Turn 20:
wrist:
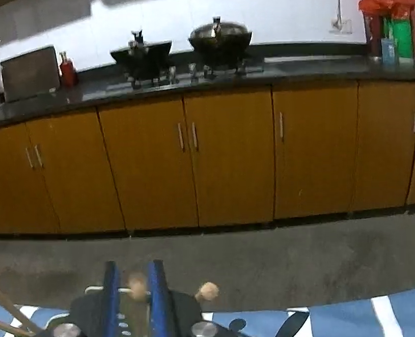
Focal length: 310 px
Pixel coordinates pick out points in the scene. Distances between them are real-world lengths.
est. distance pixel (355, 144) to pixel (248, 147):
1.8 feet
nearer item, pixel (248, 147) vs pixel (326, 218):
pixel (248, 147)
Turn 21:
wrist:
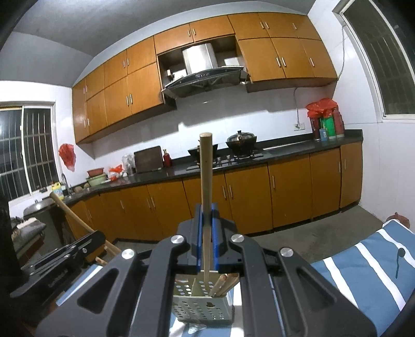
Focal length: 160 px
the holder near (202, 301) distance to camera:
0.6 feet
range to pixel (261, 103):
5.7 feet
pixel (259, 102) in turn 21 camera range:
5.7 feet
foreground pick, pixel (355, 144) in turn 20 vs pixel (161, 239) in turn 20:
pixel (355, 144) in turn 20
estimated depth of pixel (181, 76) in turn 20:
4.6 feet
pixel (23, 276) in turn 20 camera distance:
4.5 feet
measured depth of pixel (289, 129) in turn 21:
5.7 feet
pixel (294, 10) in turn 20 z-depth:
5.5 feet
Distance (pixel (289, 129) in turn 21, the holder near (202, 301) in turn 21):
6.5 feet
